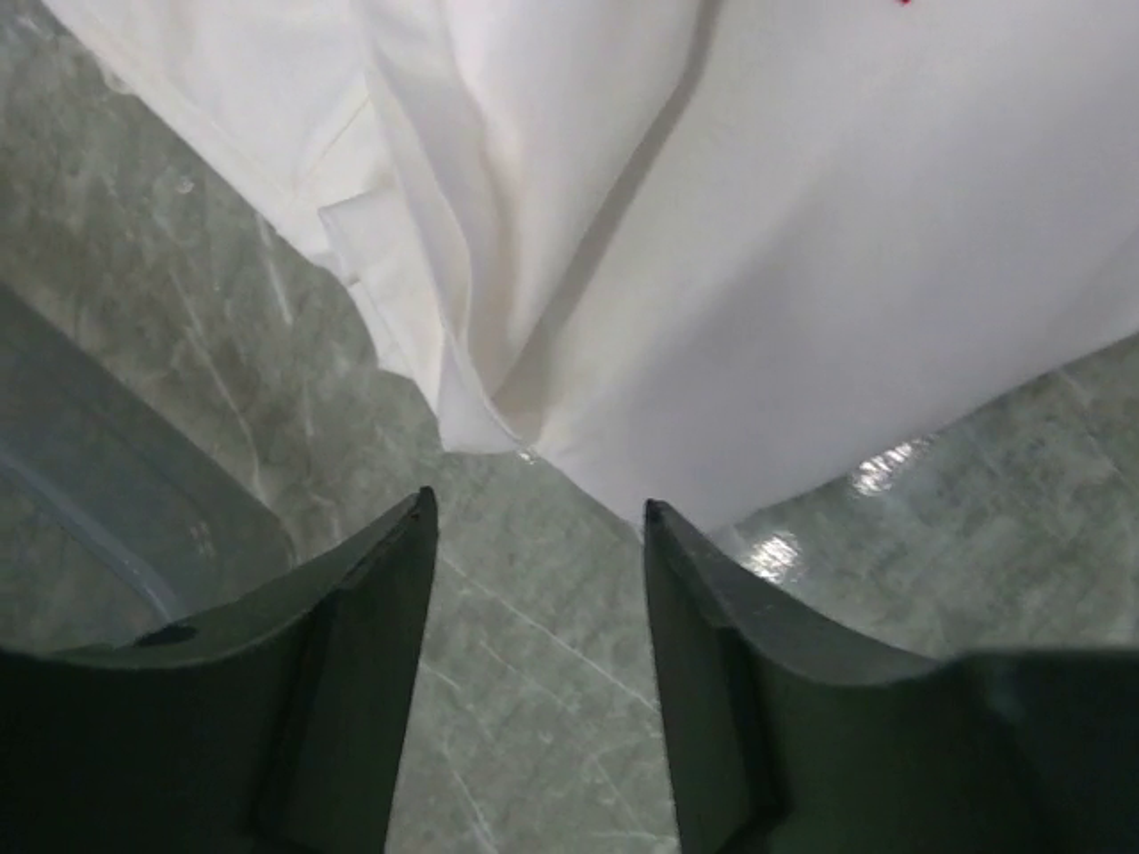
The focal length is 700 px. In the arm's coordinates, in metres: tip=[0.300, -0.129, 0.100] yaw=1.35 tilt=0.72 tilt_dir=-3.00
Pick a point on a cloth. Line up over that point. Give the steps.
Cloth: pixel (483, 418)
Spot straight below the gripper: (624, 438)
Error right in the image ≈ -0.040 m
Error up in the image ≈ 0.008 m
Image right, in the arm's axes = (cos(yaw), sin(yaw)) = (cos(1.35), sin(1.35)) = (0.219, 0.976)
Image up, in the arm's axes = (-sin(yaw), cos(yaw)) = (-0.976, 0.219)
Move = error right × image right + error up × image up = -0.040 × (0.219, 0.976) + 0.008 × (-0.976, 0.219) = (-0.017, -0.037) m
New position = tip + move = (0.300, -0.129) + (-0.017, -0.037) = (0.283, -0.166) m
Distance to move = √((-0.017)² + (-0.037)²) = 0.041 m
Already lined up (within 0.02 m)? 0.041 ≥ 0.02, so no
